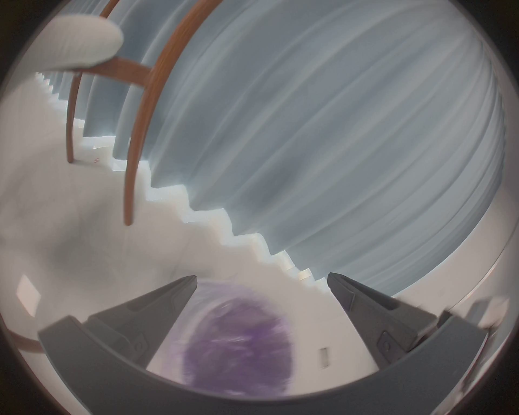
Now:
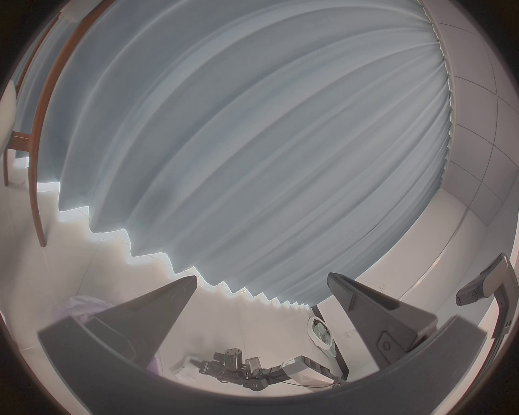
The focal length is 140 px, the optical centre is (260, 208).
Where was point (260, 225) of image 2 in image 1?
[359, 210]
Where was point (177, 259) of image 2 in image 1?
[273, 242]
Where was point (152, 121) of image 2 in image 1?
[291, 96]
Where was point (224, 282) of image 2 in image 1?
[308, 269]
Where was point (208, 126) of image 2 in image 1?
[328, 109]
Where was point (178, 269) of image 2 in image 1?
[273, 252]
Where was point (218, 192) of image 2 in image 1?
[329, 174]
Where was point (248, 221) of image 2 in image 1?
[358, 203]
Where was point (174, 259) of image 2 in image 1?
[270, 242]
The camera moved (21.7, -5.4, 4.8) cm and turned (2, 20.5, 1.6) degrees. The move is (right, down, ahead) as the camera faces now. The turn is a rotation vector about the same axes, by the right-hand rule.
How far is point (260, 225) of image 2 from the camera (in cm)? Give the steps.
Same point in image 1: (359, 210)
Lens distortion: too large to triangulate
Depth ≈ 59.5 cm
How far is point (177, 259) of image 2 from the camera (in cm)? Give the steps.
Same point in image 1: (273, 242)
Lens distortion: too large to triangulate
Depth ≈ 55.0 cm
